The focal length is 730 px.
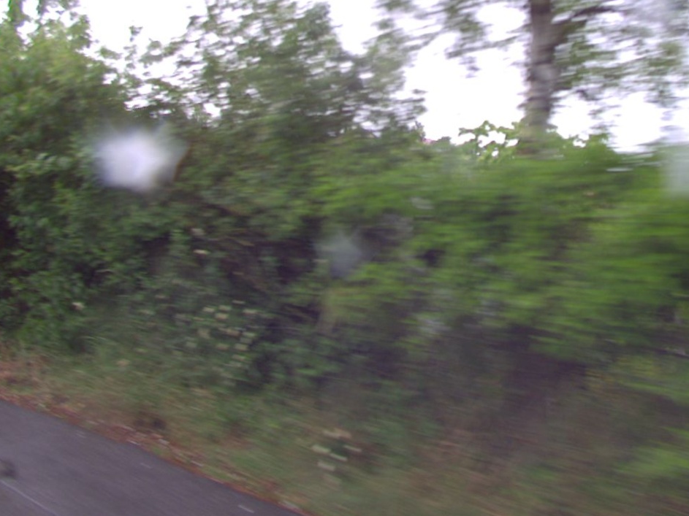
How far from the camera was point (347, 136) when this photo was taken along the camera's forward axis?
4.84 m

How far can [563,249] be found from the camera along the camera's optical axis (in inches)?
131

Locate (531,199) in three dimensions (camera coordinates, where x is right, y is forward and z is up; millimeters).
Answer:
(886, 3372, 269)

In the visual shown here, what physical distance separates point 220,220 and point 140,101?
1.50m

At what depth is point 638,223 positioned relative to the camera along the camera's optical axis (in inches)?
113

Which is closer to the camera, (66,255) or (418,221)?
(418,221)

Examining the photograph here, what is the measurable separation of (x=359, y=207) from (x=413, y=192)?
60cm

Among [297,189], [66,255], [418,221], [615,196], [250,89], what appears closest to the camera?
[615,196]

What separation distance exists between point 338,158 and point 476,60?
1.37 metres

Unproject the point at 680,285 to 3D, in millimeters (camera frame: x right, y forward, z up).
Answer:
(1278, 2678, -104)

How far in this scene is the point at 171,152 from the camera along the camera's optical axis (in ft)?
20.6

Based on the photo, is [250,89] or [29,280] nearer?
[250,89]

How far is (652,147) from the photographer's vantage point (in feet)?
10.0

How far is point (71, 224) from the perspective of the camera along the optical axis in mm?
7116

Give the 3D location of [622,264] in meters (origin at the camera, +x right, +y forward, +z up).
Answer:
(1.20, 3.07, -0.03)

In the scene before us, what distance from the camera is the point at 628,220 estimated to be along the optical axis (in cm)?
301

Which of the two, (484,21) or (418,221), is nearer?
(484,21)

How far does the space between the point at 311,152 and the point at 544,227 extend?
1822 mm

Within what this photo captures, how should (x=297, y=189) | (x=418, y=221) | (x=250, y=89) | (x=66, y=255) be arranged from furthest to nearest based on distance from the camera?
(x=66, y=255) > (x=250, y=89) > (x=297, y=189) > (x=418, y=221)

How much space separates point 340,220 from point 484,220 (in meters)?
1.17

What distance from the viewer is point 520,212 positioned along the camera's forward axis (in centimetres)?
356

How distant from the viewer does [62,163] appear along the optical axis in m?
6.78

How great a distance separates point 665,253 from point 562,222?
1.78 ft
